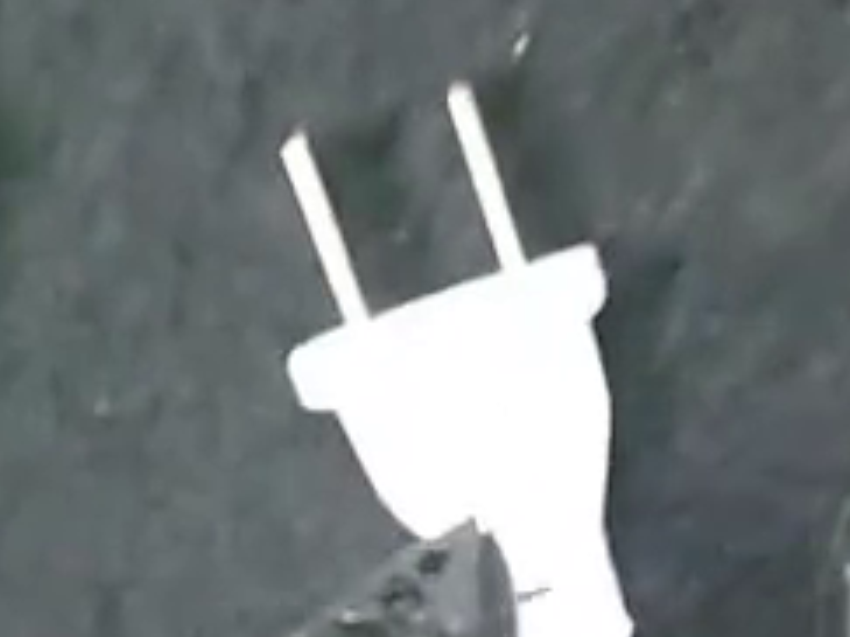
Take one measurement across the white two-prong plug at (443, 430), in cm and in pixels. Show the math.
True size ≈ 2.1 cm
Endpoints: (350, 438), (611, 416)
Size in the image = √((611 - 350)² + (438 - 416)²) = 262 px
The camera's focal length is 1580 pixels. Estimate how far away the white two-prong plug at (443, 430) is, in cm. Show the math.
Depth = focal length × true size / size in the image = 1580 × 2.1 / 262 = 12.7 cm
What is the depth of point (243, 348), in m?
0.128
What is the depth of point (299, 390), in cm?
12.8
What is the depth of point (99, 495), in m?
0.131
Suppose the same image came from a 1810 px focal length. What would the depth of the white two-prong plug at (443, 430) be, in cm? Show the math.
Depth = focal length × true size / size in the image = 1810 × 2.1 / 262 = 14.5 cm
